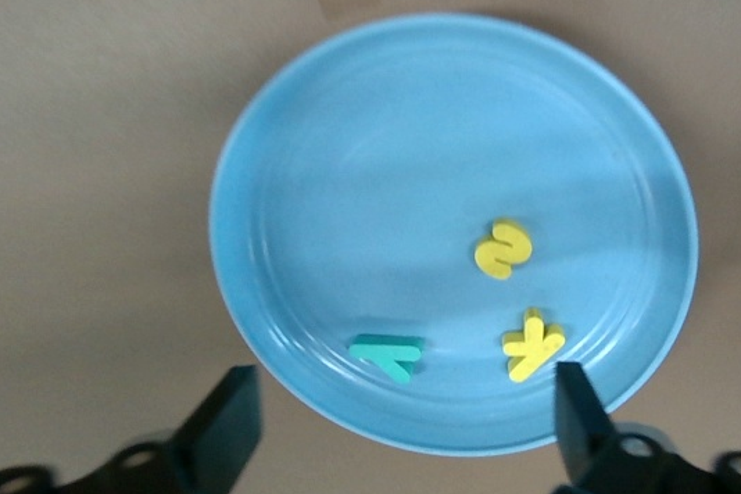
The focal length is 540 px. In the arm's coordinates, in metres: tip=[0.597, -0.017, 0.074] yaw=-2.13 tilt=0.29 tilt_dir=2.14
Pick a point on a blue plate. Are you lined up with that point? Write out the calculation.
Blue plate: pixel (415, 129)
Spot straight below the gripper: (440, 256)
Gap right in the image ≈ -0.009 m
Gap up in the image ≈ 0.057 m
Image right, in the arm's axes = (cos(yaw), sin(yaw)) = (cos(-2.13), sin(-2.13)) = (-0.531, -0.848)
Image up, in the arm's axes = (-sin(yaw), cos(yaw)) = (0.848, -0.531)
Move = gap right × image right + gap up × image up = -0.009 × (-0.531, -0.848) + 0.057 × (0.848, -0.531) = (0.053, -0.023) m
New position = tip + move = (0.597, -0.017) + (0.053, -0.023) = (0.650, -0.040) m
Distance to move = √(0.053² + (-0.023)²) = 0.058 m
Lined up (within 0.02 m)? 0.058 ≥ 0.02, so no
